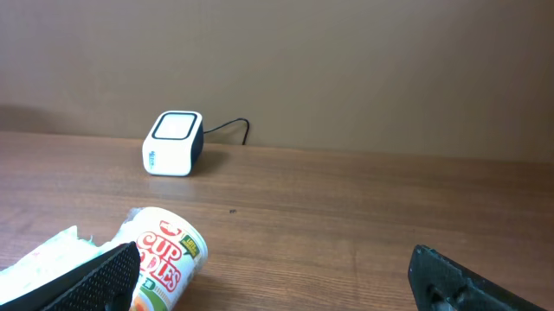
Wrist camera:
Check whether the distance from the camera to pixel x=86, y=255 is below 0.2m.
No.
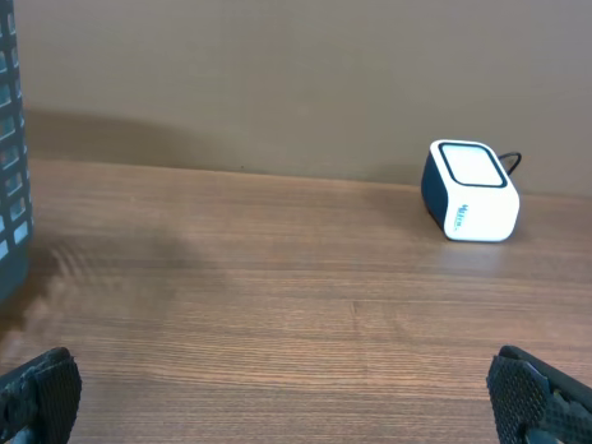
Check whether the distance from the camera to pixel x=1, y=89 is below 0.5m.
Yes.
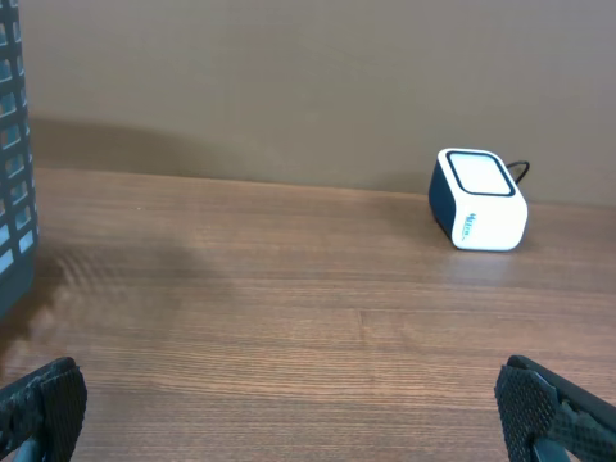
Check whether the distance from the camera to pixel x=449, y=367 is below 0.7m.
Yes.
